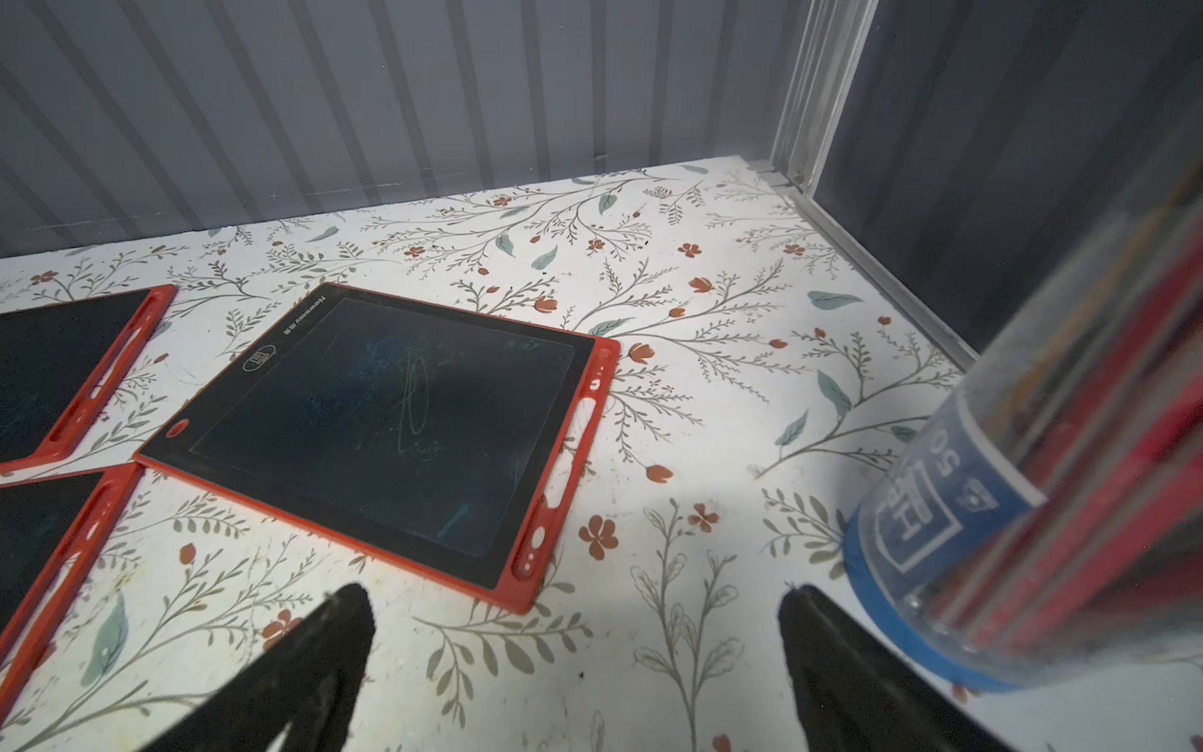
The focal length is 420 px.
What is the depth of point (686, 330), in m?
0.259
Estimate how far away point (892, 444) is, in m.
0.202
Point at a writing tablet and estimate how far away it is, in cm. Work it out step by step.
Position in the image: (390, 418)
Edges: (331, 536), (424, 303)
Apparent size = sqrt((424 - 331)^2 + (536 - 303)^2) = 251 px
Actual size ≈ 14.4 cm
Distance from the camera = focal length * actual size / apparent size = 420 * 14.4 / 251 = 24.1 cm
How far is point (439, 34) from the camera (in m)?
0.333
